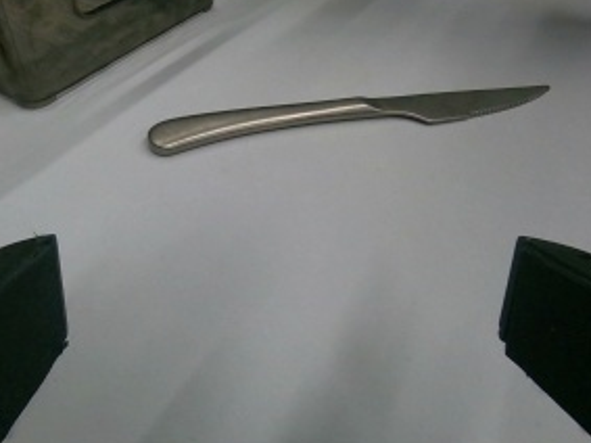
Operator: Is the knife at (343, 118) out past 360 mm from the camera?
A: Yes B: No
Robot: B
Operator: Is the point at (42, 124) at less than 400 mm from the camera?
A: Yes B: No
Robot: A
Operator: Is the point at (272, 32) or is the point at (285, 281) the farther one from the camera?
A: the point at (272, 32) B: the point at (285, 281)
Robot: A
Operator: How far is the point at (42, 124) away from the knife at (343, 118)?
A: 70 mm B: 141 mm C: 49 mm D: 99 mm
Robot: B
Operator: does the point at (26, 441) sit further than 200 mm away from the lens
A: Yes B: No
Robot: B
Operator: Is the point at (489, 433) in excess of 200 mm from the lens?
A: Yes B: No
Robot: B
